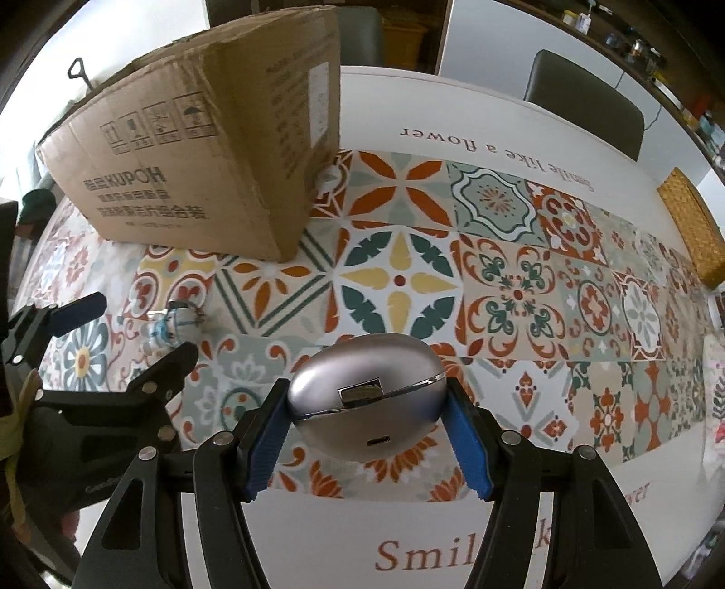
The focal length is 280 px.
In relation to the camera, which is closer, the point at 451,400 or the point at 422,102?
the point at 451,400

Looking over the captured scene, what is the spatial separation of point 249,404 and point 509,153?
0.366 m

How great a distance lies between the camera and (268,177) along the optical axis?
120mm

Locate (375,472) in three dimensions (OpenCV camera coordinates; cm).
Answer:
(0.5, 9.2, 14.2)

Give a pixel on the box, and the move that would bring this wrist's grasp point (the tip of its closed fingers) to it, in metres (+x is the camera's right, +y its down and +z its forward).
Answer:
(204, 159), offset (-0.077, -0.108, -0.029)

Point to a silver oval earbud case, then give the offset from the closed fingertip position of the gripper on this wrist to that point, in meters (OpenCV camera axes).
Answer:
[367, 390], offset (-0.001, -0.011, -0.040)

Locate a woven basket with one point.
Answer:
[693, 227]

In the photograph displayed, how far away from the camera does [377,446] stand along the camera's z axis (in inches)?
3.57

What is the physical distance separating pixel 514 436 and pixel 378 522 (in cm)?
11.2

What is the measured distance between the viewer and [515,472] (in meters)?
0.054

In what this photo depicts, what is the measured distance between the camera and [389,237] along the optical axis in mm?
203

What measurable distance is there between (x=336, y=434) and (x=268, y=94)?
0.138 metres

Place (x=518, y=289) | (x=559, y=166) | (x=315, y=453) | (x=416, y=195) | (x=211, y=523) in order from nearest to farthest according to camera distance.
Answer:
(x=211, y=523) < (x=315, y=453) < (x=518, y=289) < (x=416, y=195) < (x=559, y=166)

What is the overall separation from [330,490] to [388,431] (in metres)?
0.083

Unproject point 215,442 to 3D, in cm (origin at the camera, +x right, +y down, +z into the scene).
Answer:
(-4.3, 3.7, 6.5)

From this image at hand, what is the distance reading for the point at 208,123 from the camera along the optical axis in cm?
8.1

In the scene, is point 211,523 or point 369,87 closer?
point 211,523

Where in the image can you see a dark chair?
(585, 100)

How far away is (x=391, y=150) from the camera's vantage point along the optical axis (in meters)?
0.248

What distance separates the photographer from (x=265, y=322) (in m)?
0.174

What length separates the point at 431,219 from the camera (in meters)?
0.212
